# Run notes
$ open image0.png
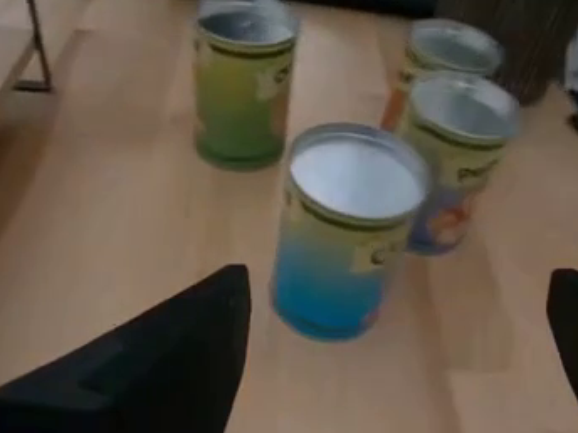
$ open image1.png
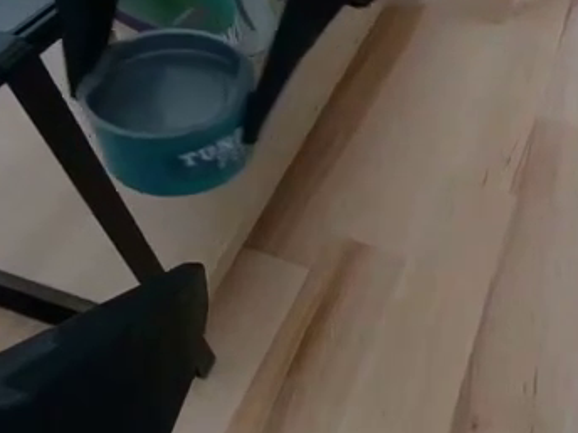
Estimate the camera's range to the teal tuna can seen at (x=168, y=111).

20.7 centimeters

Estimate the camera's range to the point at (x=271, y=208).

31.9 centimeters

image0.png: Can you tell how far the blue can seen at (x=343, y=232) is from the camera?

23.7 centimeters

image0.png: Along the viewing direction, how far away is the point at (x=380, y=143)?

26.6 centimeters

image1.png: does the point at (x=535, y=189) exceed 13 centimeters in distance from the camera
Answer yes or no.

yes

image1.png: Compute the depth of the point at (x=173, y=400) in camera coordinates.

9.5 centimeters

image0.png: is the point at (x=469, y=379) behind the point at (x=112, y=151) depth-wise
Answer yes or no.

no

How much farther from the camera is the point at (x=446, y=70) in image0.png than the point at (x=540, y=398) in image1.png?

9.4 centimeters

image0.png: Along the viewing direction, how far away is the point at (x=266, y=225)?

34.9 centimeters

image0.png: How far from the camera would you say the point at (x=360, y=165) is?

25.2 centimeters

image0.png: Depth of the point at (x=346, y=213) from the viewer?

22.9 centimeters

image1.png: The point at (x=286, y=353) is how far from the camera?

26.2 centimeters

